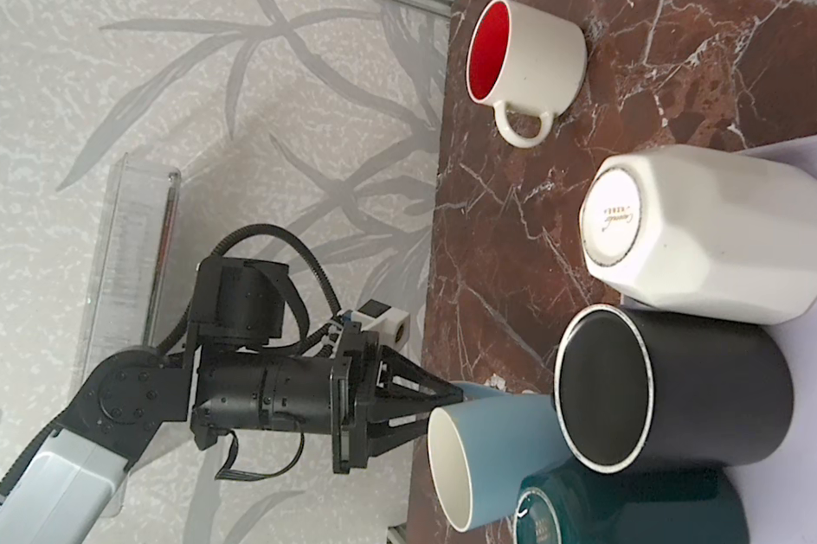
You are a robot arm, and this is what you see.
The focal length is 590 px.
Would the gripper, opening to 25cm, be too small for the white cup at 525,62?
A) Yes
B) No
B
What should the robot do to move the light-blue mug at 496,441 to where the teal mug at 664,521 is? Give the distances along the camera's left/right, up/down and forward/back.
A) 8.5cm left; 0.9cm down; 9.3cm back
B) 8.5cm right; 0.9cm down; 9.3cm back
B
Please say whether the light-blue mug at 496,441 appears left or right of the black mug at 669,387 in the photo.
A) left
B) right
A
